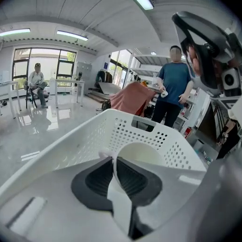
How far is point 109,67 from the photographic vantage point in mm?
4575

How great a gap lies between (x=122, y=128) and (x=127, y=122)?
0.032m

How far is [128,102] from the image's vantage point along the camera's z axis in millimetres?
1052

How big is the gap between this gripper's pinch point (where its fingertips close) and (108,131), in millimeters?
172

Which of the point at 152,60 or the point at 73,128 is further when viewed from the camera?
the point at 152,60

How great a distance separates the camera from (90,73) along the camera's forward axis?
11.423 feet

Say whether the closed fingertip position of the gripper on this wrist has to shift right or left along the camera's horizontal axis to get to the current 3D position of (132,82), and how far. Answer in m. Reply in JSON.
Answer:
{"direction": "right", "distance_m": 0.159}

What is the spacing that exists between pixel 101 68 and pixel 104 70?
12.12 inches

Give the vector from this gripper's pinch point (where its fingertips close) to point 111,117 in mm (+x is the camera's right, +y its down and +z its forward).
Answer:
(-32, -69, 149)

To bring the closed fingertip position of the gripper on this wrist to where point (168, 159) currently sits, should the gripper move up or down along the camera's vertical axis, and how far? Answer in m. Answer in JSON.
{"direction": "down", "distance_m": 0.083}

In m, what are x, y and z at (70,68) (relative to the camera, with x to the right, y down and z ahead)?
(-2.889, -3.165, 2.980)

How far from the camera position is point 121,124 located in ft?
0.863

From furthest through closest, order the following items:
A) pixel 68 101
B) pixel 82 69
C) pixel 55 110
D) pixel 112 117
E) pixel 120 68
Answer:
1. pixel 120 68
2. pixel 82 69
3. pixel 68 101
4. pixel 55 110
5. pixel 112 117

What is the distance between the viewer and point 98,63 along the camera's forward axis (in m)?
3.779

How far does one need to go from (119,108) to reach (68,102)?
6.839 ft

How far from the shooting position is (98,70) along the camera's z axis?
402.0 centimetres

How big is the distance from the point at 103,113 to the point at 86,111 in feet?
6.058

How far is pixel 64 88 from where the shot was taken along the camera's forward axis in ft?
10.018

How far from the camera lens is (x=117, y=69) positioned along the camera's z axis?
201.17 inches

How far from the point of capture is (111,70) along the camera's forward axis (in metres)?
4.861

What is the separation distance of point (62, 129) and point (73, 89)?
3352 millimetres

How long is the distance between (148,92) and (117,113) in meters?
0.922

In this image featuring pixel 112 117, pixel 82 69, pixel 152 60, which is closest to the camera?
pixel 112 117

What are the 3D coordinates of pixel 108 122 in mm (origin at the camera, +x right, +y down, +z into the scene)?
(-45, 6, 263)

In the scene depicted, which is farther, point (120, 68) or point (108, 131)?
point (120, 68)

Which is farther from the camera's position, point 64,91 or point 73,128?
point 64,91

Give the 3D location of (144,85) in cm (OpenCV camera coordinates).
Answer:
(37.7, -55.2, 102.6)
